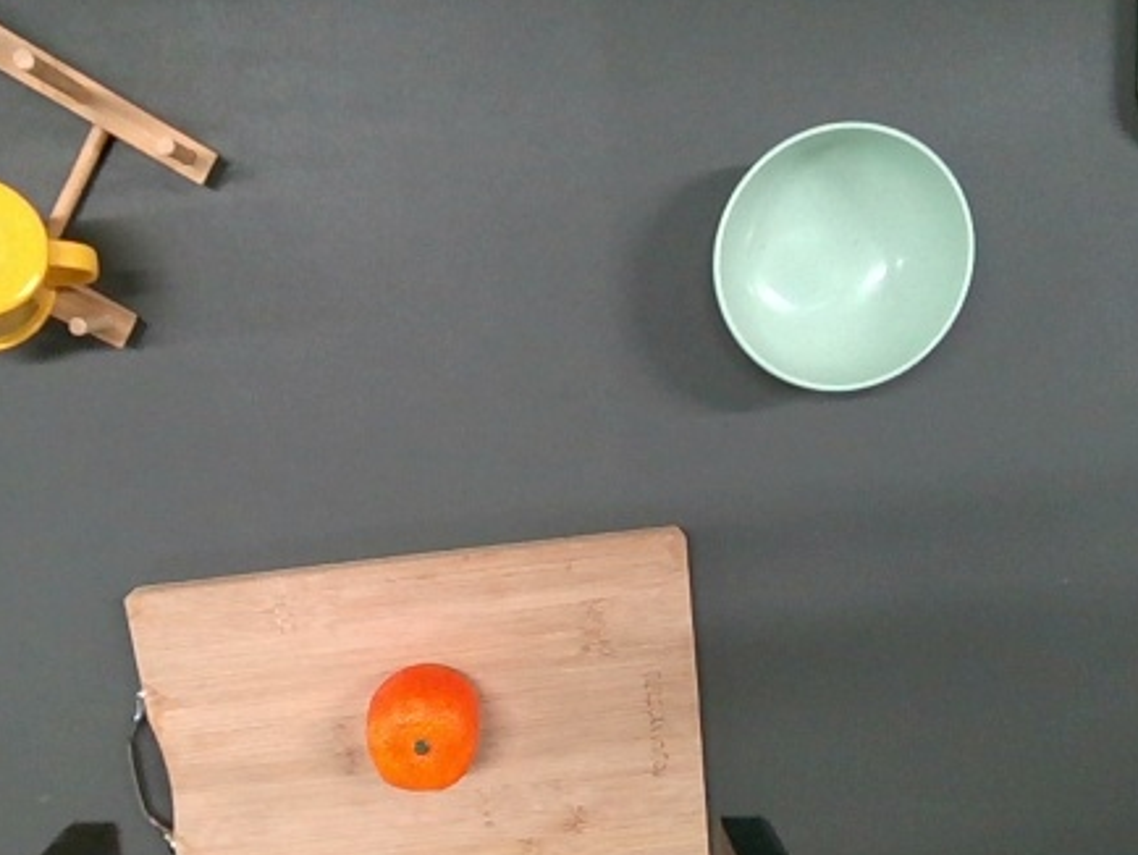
the orange est. width:
6.1 cm
the pale green bowl span across:
13.2 cm
lens-to-cutting board seen at (575, 811) distance:
62.7 cm
